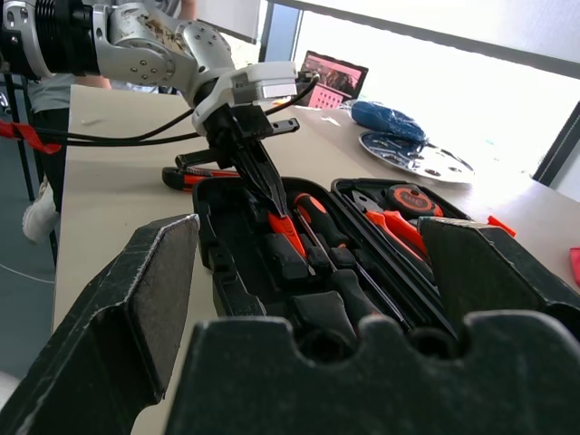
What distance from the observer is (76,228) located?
28.6cm

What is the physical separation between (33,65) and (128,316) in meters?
0.31

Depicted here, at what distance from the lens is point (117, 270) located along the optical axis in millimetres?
64

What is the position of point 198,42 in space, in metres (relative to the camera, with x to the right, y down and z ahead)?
(-0.072, -0.144, 0.299)

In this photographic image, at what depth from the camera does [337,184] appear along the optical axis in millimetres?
399

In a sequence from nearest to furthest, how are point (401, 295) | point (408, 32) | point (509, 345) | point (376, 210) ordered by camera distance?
point (509, 345) < point (401, 295) < point (376, 210) < point (408, 32)

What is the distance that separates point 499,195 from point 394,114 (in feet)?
0.77

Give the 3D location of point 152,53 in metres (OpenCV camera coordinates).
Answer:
(-0.107, -0.130, 0.288)

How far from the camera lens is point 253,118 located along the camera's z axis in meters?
0.31

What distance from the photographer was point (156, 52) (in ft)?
0.95

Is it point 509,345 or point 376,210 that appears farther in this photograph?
point 376,210

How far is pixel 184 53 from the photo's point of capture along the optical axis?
298 millimetres

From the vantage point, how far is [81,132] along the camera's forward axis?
418mm

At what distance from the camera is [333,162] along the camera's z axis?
531 millimetres

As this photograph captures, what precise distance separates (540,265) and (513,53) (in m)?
0.89

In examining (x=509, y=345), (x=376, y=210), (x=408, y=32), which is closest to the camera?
(x=509, y=345)

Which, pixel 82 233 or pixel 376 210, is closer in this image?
pixel 82 233

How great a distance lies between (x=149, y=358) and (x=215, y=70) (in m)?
0.28

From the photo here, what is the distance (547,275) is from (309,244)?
0.24 metres

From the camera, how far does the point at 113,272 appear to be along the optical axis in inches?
2.52

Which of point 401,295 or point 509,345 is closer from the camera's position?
point 509,345

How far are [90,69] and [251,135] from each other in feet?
0.47

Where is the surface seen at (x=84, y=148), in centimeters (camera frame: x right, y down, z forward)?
(-22.3, -7.4, 39.7)
